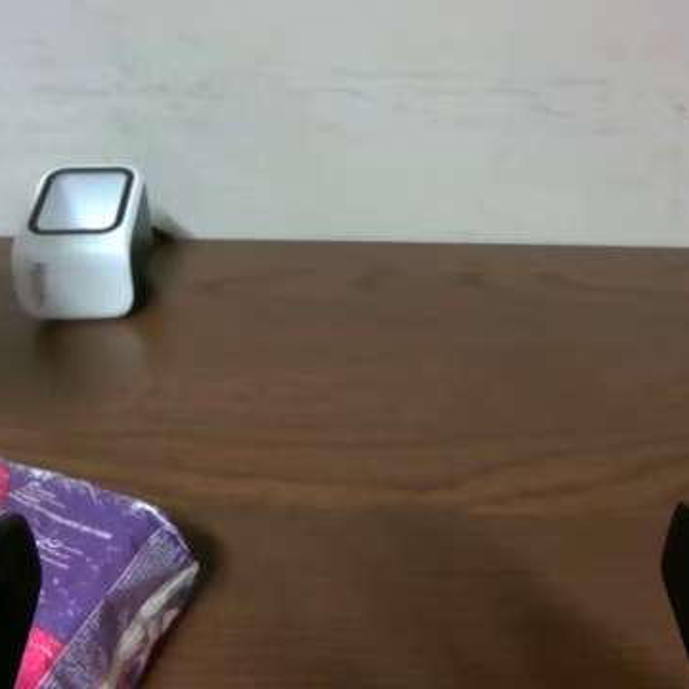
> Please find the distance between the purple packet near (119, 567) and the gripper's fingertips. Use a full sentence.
Measured from the fingertips, the purple packet near (119, 567) is 0.155 m away.
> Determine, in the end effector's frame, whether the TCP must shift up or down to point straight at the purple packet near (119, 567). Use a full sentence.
In the end effector's frame, the vertical direction toward the purple packet near (119, 567) is down.
